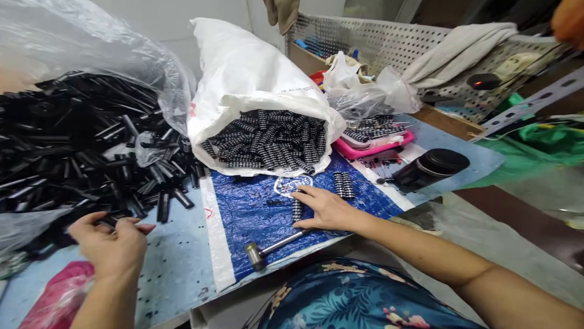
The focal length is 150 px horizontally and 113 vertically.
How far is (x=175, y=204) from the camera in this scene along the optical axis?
39.3cm

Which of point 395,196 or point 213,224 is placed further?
point 395,196

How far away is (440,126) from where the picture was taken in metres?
0.408

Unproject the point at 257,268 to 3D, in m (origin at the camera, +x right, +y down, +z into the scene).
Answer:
(-0.066, 0.262, 0.284)

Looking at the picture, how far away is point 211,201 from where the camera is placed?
0.388 meters

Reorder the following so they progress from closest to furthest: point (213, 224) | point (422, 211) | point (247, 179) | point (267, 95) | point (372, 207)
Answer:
point (267, 95), point (213, 224), point (372, 207), point (247, 179), point (422, 211)

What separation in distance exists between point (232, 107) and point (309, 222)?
1.188 ft

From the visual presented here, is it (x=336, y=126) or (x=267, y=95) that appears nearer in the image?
(x=267, y=95)

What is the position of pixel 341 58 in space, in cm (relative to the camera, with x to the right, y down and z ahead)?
(16.2, -45.5, 50.2)

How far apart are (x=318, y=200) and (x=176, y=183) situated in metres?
0.388

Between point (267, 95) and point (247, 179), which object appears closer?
point (267, 95)

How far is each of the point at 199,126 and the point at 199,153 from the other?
0.145m

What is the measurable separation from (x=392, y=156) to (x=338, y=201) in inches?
13.14

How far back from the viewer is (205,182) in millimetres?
433

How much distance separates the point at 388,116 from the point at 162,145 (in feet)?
2.202

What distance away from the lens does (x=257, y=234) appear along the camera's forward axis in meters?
0.341

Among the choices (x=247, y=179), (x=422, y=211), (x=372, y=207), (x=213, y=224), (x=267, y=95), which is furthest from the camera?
(x=422, y=211)

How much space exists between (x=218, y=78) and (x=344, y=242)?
2.258ft

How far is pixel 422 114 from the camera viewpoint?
0.422 m

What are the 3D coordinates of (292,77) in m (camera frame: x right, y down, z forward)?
(0.000, -0.330, 0.437)

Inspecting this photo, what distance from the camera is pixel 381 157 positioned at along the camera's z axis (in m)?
0.512

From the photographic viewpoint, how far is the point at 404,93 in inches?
13.83

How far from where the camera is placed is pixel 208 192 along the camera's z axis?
404 mm
